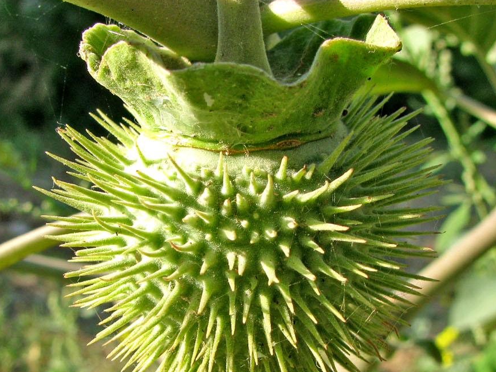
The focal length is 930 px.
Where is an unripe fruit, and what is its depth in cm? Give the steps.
Pixel: (242, 258)
Opposite edges: (69, 274), (422, 252)
Apparent size = sqrt((422 - 69)**2 + (274 - 252)**2) = 354 px
Real size ~ 4.5 cm
Depth = focal length * real size / apparent size = 930 * 4.5 / 354 = 11.8 cm
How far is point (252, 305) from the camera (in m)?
0.116
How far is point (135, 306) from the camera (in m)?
0.120
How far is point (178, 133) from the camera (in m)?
0.119
